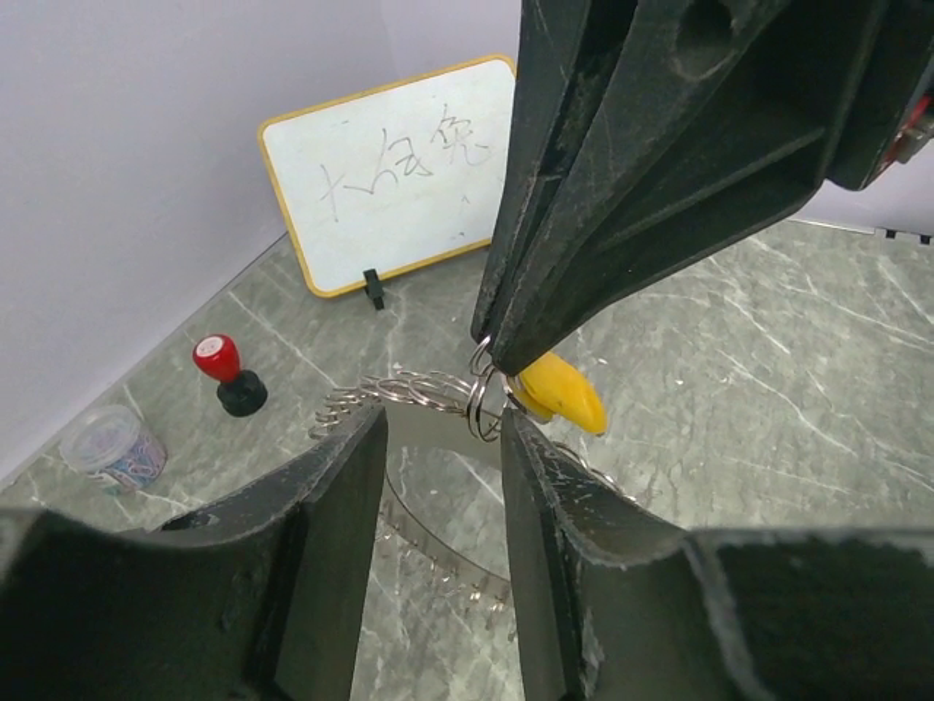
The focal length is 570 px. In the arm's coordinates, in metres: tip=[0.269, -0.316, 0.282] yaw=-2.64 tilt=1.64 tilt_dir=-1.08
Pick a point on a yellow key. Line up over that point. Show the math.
Yellow key: pixel (552, 387)
Spot straight below the gripper: (541, 697)
Error right in the picture ≈ 0.022 m
Error up in the picture ≈ 0.006 m
Picture right, in the arm's axes = (cos(yaw), sin(yaw)) = (cos(-2.64), sin(-2.64)) = (-0.877, -0.481)
Picture up, in the arm's axes = (-sin(yaw), cos(yaw)) = (0.481, -0.877)
Move = error right * picture right + error up * picture up = 0.022 * (-0.877, -0.481) + 0.006 * (0.481, -0.877) = (-0.016, -0.016) m
Target = tip + move = (0.269, -0.316) + (-0.016, -0.016) = (0.253, -0.332) m
Length of the move = sqrt((-0.016)^2 + (-0.016)^2) = 0.023 m
Lined up already (within 0.02 m)? 0.023 >= 0.02, so no
